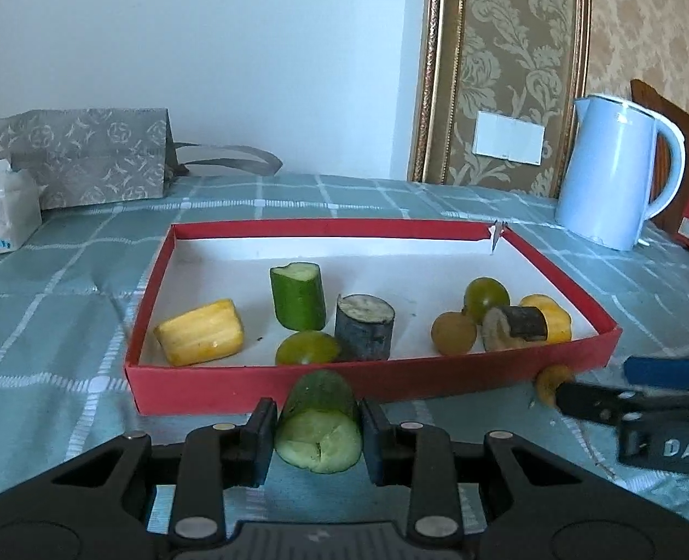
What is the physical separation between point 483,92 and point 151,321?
73.9 cm

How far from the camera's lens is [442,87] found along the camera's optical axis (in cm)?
69.1

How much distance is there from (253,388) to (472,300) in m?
0.17

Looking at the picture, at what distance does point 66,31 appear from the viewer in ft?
1.81

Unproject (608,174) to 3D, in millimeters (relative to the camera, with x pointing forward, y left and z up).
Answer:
(517, -404, 166)

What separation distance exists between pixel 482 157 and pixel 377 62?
0.28 m

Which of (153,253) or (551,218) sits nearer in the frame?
(153,253)

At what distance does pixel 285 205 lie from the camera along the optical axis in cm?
49.3

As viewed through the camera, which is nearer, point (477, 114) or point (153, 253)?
point (153, 253)

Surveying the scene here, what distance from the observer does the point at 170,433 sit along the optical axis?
17.5 centimetres

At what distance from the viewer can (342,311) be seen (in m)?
0.23

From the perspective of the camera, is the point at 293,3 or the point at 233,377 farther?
the point at 293,3

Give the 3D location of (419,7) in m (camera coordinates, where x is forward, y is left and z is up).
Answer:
(0.640, -0.148, 0.515)

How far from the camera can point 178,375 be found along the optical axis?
171mm

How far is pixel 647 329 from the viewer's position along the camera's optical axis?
0.32 metres

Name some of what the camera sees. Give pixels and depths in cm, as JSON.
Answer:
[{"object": "grey bag", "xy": [81, 153], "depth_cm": 42.3}, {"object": "pale blue kettle", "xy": [612, 175], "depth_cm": 51.4}, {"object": "yellow chunk", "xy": [201, 331], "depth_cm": 21.5}, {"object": "red tray", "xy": [212, 391], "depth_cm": 18.0}]

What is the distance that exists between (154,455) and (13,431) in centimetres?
14.4

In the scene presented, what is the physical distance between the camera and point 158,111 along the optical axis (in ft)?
1.42
